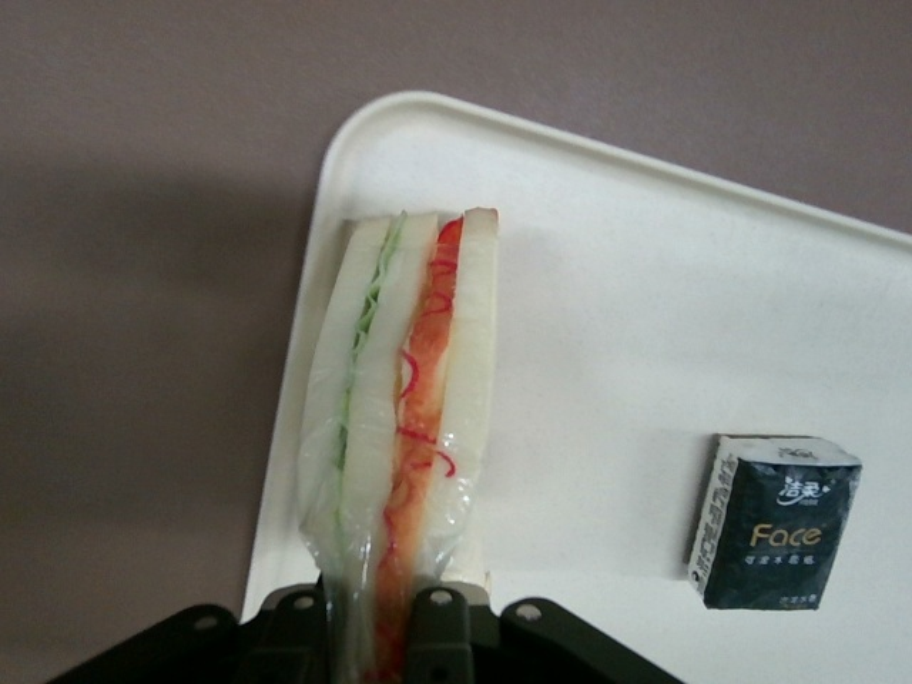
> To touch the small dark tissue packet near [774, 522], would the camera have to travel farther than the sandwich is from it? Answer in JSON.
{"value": "yes"}
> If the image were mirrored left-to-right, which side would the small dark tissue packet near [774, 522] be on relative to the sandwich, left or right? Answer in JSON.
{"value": "left"}
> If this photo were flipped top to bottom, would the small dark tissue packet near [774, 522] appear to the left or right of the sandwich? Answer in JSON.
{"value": "right"}
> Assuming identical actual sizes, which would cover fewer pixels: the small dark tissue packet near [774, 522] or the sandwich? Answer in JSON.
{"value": "the small dark tissue packet"}
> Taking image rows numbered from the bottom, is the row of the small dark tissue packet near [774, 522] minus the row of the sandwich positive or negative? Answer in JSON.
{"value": "negative"}
